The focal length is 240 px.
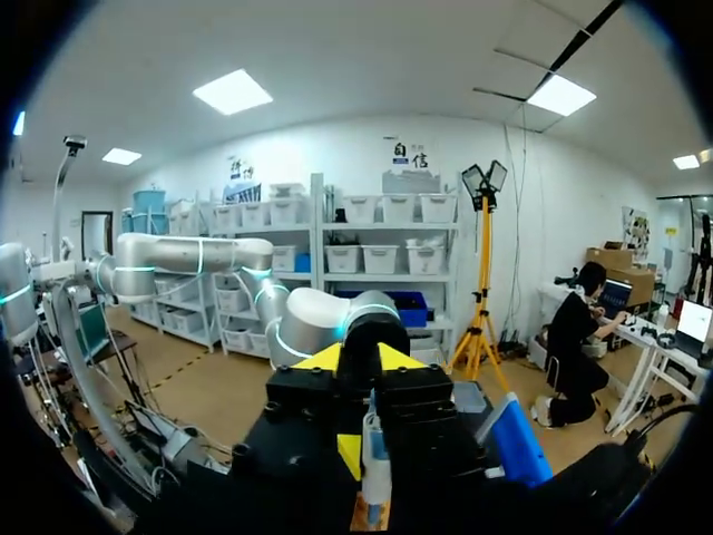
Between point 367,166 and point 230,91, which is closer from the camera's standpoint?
point 230,91

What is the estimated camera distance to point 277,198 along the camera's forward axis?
1.971 meters

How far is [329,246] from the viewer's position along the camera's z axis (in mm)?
1925

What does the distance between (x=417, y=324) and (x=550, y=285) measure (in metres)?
1.432

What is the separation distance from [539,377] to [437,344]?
113.8 centimetres

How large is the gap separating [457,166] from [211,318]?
3.304 meters

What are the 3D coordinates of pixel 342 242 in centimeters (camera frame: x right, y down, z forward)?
(-17.7, -17.0, 223.9)

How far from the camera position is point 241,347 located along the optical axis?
210.2 centimetres

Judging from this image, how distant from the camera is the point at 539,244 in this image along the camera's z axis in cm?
213.4

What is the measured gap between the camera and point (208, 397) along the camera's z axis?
4.642ft

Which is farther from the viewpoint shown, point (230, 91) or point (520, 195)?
point (520, 195)

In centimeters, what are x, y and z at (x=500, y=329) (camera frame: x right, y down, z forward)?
(159.0, 78.7, 225.7)

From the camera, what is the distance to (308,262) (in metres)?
1.982

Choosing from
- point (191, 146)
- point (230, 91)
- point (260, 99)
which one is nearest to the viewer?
point (230, 91)

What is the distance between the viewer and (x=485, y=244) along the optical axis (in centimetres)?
166.9

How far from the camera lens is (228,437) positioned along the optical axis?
3.449 ft

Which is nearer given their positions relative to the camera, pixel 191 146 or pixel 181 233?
pixel 181 233

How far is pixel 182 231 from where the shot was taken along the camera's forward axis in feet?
6.864

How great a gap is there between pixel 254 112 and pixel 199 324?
2.679m

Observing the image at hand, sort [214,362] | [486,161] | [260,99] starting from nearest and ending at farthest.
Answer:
[260,99]
[214,362]
[486,161]

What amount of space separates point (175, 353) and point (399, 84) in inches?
144.90

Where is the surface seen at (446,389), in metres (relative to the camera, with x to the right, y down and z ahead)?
(0.033, 0.050, 0.077)

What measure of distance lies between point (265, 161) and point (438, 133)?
1.988 m
